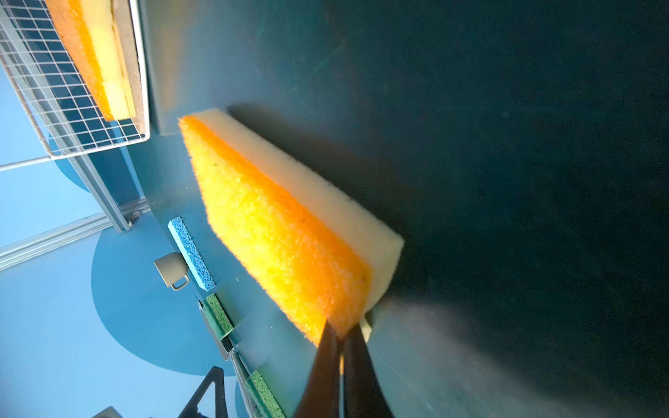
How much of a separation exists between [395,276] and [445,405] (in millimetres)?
54

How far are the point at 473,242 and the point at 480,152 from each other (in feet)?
0.073

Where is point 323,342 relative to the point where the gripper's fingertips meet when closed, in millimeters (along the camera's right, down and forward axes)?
(-4, -6, -18)

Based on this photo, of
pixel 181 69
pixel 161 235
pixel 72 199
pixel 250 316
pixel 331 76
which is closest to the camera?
pixel 331 76

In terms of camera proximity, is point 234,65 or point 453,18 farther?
point 234,65

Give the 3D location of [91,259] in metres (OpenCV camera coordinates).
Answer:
(-0.666, 0.158, 0.640)

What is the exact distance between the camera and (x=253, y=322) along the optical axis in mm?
282

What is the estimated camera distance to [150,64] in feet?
0.633

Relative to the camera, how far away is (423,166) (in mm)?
62

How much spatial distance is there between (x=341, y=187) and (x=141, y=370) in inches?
31.91

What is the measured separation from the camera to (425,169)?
0.205 ft

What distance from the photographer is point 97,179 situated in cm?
53.4

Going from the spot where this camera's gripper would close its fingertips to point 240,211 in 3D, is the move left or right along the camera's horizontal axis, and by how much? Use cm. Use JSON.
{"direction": "left", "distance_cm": 4.4}

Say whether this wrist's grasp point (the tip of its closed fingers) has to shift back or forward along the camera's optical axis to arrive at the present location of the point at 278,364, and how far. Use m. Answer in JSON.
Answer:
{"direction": "forward", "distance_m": 0.172}

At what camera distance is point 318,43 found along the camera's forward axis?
71 mm

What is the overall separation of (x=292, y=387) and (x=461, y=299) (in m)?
0.268

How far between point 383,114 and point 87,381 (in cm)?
87.4

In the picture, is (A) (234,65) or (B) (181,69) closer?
(A) (234,65)

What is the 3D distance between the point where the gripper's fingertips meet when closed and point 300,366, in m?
0.149

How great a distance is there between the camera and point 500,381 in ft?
0.230

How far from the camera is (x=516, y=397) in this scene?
0.225ft

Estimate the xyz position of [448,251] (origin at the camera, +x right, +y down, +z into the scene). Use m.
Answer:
(0.032, 0.014, 0.066)

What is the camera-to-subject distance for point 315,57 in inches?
2.91

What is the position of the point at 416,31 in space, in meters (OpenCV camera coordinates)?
(0.018, -0.034, 0.052)

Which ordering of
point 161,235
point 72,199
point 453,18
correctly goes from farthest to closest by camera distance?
1. point 161,235
2. point 72,199
3. point 453,18

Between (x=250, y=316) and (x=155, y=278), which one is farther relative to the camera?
(x=155, y=278)

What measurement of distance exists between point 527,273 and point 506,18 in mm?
50
